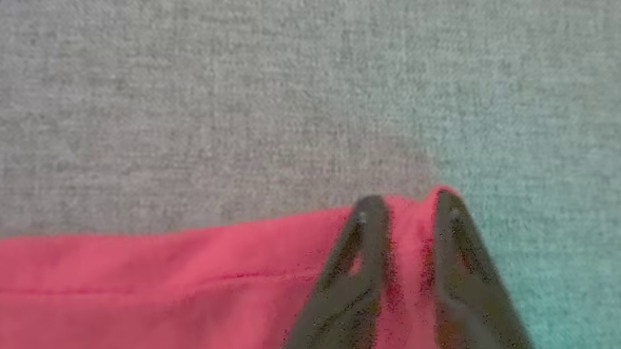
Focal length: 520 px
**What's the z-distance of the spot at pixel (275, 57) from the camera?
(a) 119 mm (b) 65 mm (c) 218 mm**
(a) 119 mm

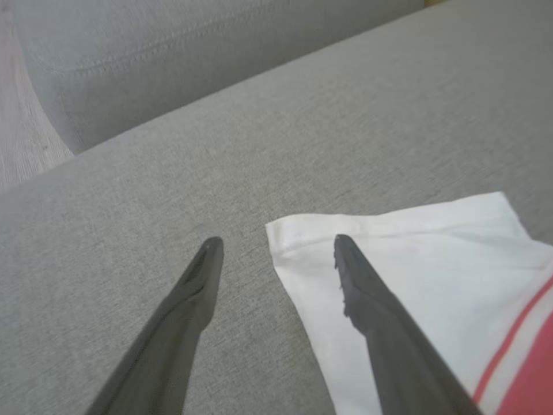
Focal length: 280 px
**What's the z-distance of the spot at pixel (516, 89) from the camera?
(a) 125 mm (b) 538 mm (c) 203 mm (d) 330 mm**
(c) 203 mm

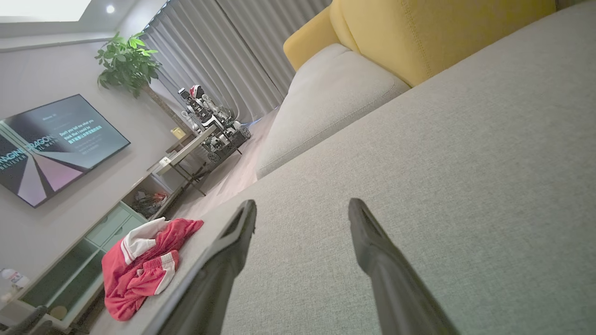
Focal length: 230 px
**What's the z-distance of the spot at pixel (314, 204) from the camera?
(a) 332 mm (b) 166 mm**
(a) 332 mm

